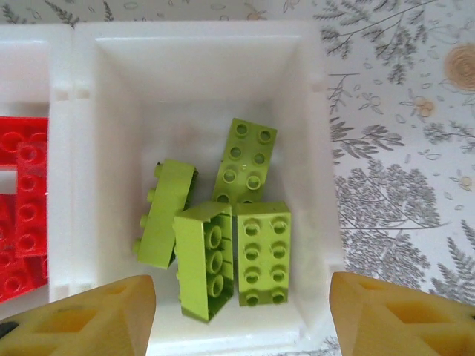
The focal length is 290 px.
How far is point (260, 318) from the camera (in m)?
0.168
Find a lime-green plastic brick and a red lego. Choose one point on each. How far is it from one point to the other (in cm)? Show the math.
Lime-green plastic brick: at (203, 228), depth ≈ 15.3 cm
Red lego: at (30, 233), depth ≈ 15.5 cm
Offset in the image plane ≈ 9.4 cm
Depth offset = 15.5 - 15.3 = 0.2 cm
Total distance = √(offset in the image plane² + depth offset²) = √(9.4² + 0.2²) = 9.4 cm
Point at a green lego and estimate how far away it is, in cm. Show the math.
Location: (171, 198)
Opposite edges: (150, 264), (178, 162)
Span in the image = √((178 - 150)² + (264 - 162)²) = 106 px
Physical span ≈ 6.2 cm
Depth = focal length × physical span / span in the image = 290 × 6.2 / 106 = 17.0 cm
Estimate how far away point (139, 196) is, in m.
0.195
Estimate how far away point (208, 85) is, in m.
0.190
